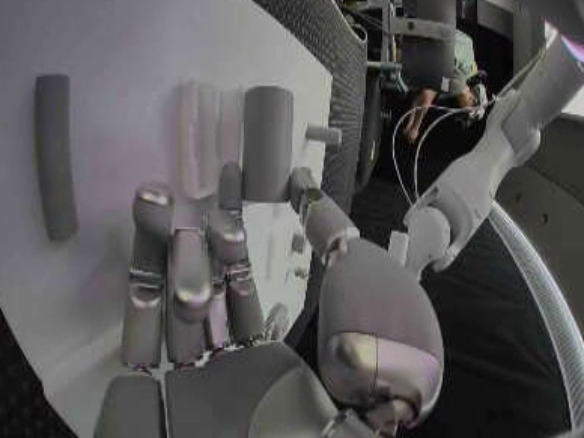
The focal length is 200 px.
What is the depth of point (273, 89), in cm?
12.0
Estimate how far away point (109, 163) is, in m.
0.08
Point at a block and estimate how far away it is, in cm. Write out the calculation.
Pixel: (267, 142)
Edge pixels: (244, 143), (291, 145)
Size in pixels = √((291 - 244)² + (145 - 143)²) = 47 px
True size ≈ 3.1 cm
Distance from the camera = focal length × true size / size in pixels = 200 × 3.1 / 47 = 13.2 cm
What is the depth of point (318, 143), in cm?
28.1
